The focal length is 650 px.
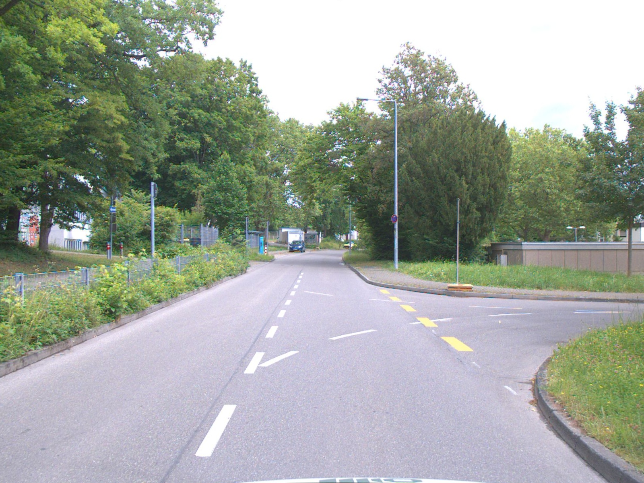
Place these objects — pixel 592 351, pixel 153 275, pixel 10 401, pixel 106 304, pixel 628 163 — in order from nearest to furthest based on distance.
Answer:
pixel 10 401
pixel 592 351
pixel 106 304
pixel 153 275
pixel 628 163

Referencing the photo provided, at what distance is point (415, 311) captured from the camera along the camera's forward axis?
1579 centimetres

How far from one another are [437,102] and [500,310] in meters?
24.8

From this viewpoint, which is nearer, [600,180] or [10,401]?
[10,401]

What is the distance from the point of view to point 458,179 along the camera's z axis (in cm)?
3393

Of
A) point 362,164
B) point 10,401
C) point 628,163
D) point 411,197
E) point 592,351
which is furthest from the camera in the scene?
point 362,164

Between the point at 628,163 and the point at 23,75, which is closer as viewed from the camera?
the point at 23,75

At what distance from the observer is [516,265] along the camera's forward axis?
27.9 metres

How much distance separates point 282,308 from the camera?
50.8 feet

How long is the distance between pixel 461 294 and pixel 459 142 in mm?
14094

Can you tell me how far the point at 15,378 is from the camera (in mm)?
7447

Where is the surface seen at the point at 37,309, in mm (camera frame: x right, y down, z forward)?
(-3831, 874, 8857)

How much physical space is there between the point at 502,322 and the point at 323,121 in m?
33.9

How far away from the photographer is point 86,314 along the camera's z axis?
32.9ft

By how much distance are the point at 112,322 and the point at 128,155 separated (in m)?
15.0

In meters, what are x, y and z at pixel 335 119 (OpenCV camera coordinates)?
(0.95, -7.91, 44.15)

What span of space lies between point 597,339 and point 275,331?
5289 mm

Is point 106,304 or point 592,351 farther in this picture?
point 106,304

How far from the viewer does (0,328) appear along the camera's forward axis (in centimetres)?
765

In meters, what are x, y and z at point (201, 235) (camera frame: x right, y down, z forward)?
(-8.87, -0.42, 48.14)

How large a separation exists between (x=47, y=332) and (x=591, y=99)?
23.2 metres

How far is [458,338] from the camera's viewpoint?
36.2 feet

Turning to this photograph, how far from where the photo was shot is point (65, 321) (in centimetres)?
955
